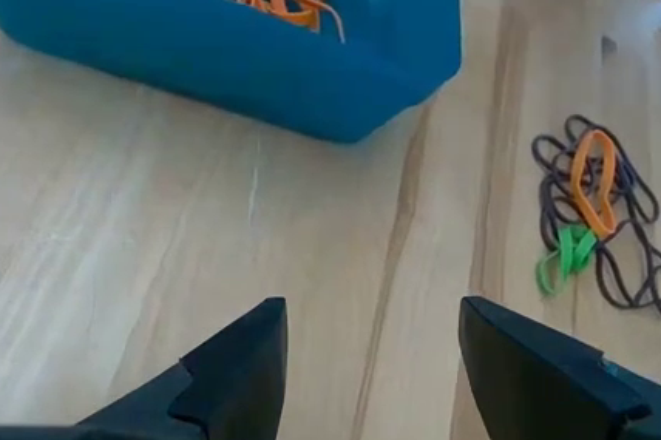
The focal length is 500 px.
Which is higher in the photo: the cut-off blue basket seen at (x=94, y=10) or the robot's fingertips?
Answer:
the cut-off blue basket seen at (x=94, y=10)
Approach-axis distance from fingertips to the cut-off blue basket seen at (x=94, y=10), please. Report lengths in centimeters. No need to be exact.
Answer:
9 cm
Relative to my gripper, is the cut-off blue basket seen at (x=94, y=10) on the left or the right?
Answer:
left
